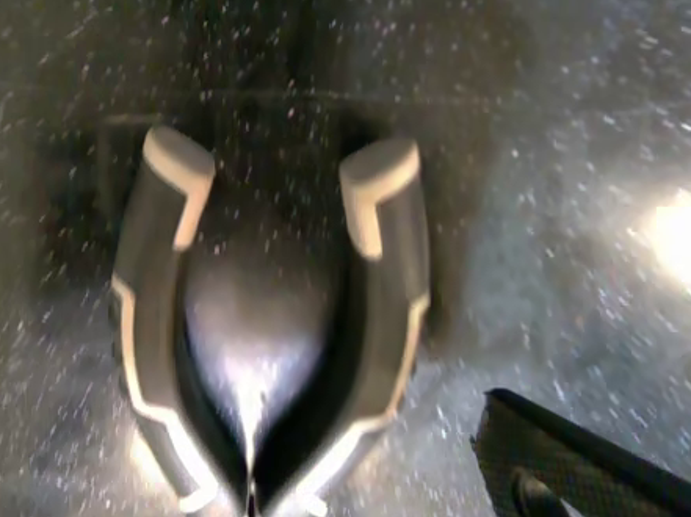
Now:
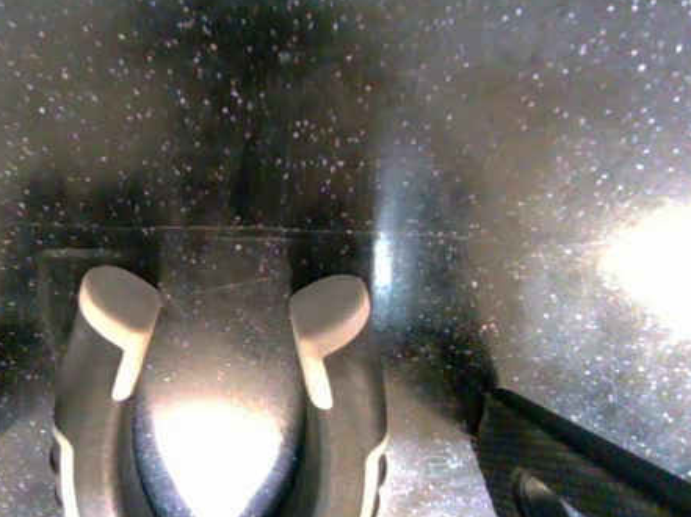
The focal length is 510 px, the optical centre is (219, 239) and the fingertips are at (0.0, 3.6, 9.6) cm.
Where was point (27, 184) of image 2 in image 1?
[92, 45]
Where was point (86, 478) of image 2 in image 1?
[145, 329]
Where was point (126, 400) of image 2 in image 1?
[185, 252]
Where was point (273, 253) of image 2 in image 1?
[323, 119]
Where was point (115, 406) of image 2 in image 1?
[175, 256]
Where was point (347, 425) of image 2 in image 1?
[393, 274]
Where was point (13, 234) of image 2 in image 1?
[76, 98]
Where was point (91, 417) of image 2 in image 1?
[153, 266]
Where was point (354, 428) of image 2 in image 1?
[401, 277]
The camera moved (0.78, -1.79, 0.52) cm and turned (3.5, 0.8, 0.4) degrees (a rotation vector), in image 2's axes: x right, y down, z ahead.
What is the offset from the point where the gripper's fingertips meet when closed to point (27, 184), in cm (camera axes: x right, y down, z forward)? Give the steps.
Match in image 1: (92, 45)
Lens distortion: small
Corrected for the turn = (92, 45) rotated by (-3.5, -0.8, -0.4) degrees = (86, 80)
Disparity in y = 80 - 184 = -104 px
Pixels from centre = 80 - 239 = -159 px
Depth = (focal length · move down - pixels from centre · move ahead) / disparity = (510 · (-1.79) - (-159) · 0.52) / (-104) = (-912.9 - (-82.68)) / (-104) = -830.22 / (-104) = 8.0 cm
Right of the camera = (x - centre x) · depth / focal length = (27 - 219) · 8.0 / 510 = -3.0 cm
Down from the camera = (y - centre y) · depth / focal length = (184 - 239) · 8.0 / 510 = -0.9 cm
From the fingertips = (right, down, depth) - fingertips = (-3.0, -0.9, 8.0) - (0.0, 3.6, 9.6) = (-3.0, -4.5, -1.6) cm
Would closing now pinch that exact spot? no
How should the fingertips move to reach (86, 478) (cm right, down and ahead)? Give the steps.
Match in image 1: (145, 329)
Lens distortion: small
Corrected for the turn = (145, 329) rotated by (-3.5, -0.8, -0.4) degrees = (137, 362)
Disparity in y = 362 - 478 = -116 px
Pixels from centre = 362 - 239 = 123 px
Depth = (focal length · move down - pixels from centre · move ahead) / disparity = (510 · (-1.79) - 123 · 0.52) / (-116) = (-912.9 - 63.96) / (-116) = -976.86 / (-116) = 8.4 cm
Right of the camera = (x - centre x) · depth / focal length = (86 - 219) · 8.4 / 510 = -2.2 cm
Down from the camera = (y - centre y) · depth / focal length = (478 - 239) · 8.4 / 510 = 3.9 cm
From the fingertips = (right, down, depth) - fingertips = (-2.2, 3.9, 8.4) - (0.0, 3.6, 9.6) = (-2.2, 0.3, -1.2) cm
Would closing now pinch that exact spot? maybe
